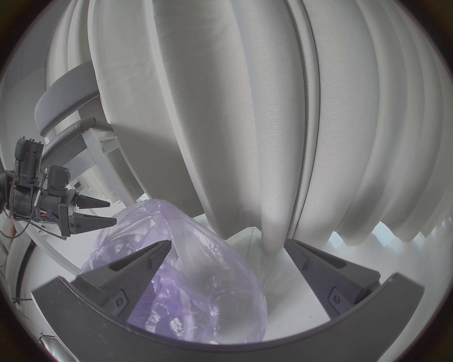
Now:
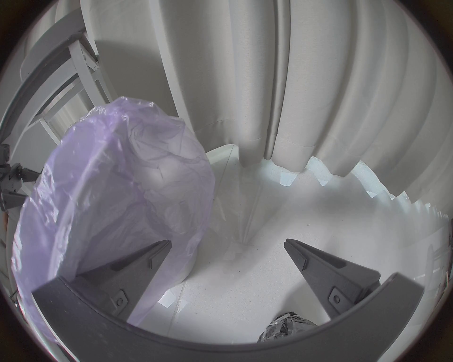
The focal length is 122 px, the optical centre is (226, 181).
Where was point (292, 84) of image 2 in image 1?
[313, 198]
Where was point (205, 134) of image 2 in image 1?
[228, 225]
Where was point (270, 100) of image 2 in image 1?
[293, 212]
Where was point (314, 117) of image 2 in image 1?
[332, 219]
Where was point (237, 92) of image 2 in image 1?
[262, 207]
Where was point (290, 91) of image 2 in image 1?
[311, 202]
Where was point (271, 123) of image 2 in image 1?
[292, 224]
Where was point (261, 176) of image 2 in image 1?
[282, 258]
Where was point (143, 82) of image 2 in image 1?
[165, 171]
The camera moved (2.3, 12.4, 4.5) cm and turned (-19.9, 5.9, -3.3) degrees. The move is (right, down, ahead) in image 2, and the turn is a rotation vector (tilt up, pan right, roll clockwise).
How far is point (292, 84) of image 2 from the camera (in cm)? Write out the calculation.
Match in image 1: (313, 198)
Lens distortion: too large to triangulate
Depth ≈ 14.6 cm
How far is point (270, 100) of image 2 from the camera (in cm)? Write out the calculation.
Match in image 1: (293, 212)
Lens distortion: too large to triangulate
Depth ≈ 17.5 cm
